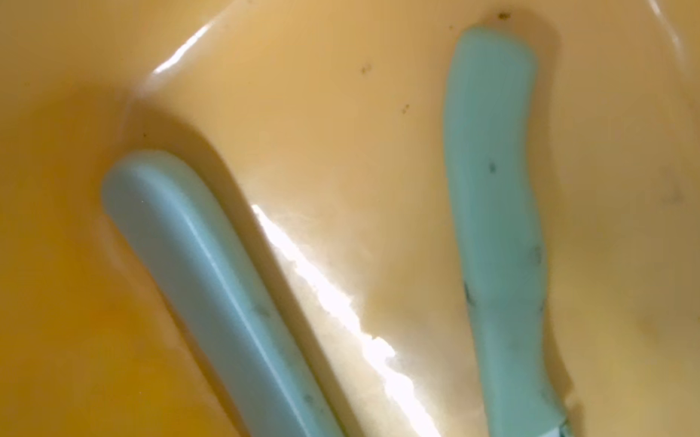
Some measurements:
Operator: Quick one: the grey-green folding fruit knife near (230,328) or the mint fruit knife near (500,242), which is farther out from the camera?
Robot: the grey-green folding fruit knife
Operator: How far does the point at (270,246) lie from the point of view of this shot? Round it.
Robot: ~5 in
Operator: Give the depth of the point at (289,229) relative to the camera. Round it.
Robot: ~5 in
Operator: How far are the point at (270,246) and the point at (490,337) from each other? Round it.
Robot: ~2 in
